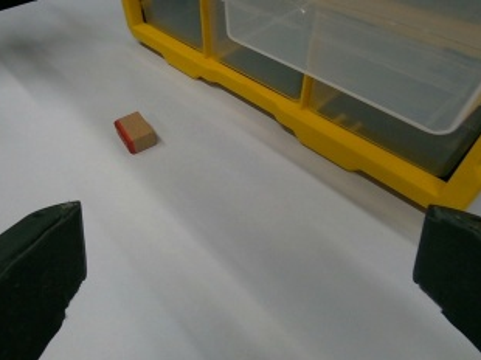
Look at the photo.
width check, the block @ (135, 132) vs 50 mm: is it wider No.
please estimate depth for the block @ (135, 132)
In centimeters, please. Around 29.1 cm.
